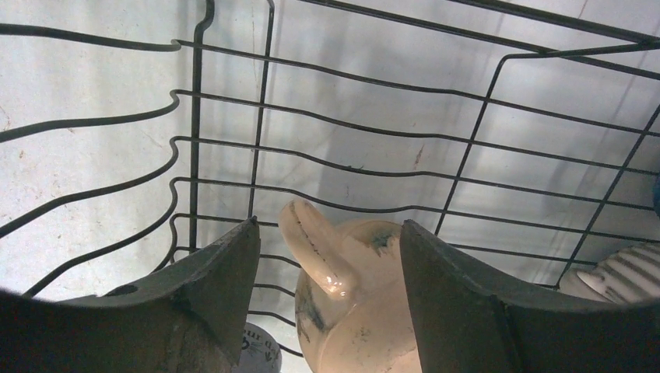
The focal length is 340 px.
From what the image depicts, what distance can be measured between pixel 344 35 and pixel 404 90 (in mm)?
52

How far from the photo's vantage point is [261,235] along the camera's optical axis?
0.252 m

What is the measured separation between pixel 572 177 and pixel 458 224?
0.094 metres

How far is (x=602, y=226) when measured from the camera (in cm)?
26.9

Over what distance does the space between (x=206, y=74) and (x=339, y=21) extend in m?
0.088

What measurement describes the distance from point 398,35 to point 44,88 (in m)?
0.219

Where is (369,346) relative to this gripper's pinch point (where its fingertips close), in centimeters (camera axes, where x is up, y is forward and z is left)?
(-5.8, 0.8, -1.9)

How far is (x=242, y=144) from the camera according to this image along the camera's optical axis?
222mm

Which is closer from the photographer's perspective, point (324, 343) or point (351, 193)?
point (324, 343)

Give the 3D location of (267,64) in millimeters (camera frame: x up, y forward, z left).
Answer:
(74, 204, 40)

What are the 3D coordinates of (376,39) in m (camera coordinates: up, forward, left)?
(0.091, 0.206, -0.027)

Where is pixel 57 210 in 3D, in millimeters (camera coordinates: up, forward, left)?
(-17, 233, 194)

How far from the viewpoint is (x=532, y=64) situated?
8.64 inches

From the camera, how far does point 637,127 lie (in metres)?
0.243

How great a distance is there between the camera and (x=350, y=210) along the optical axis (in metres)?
0.248

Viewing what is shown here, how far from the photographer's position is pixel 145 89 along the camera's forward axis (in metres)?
0.207

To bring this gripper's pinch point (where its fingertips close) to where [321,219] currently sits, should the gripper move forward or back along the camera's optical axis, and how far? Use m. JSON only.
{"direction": "forward", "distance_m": 0.027}

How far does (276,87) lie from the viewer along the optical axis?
0.698 ft

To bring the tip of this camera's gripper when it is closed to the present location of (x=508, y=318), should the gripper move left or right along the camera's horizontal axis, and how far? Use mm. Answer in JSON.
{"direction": "right", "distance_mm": 32}

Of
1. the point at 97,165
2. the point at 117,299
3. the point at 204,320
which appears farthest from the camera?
the point at 97,165

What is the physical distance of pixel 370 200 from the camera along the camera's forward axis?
0.818ft

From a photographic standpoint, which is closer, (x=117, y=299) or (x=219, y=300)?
(x=117, y=299)

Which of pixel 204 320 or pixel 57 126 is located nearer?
pixel 204 320

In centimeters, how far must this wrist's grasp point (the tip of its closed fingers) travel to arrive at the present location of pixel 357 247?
3.4

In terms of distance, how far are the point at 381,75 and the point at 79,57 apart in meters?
0.183

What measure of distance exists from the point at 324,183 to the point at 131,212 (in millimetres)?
140

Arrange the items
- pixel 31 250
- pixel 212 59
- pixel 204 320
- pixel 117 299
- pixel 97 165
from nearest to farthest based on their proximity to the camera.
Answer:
1. pixel 117 299
2. pixel 204 320
3. pixel 212 59
4. pixel 97 165
5. pixel 31 250
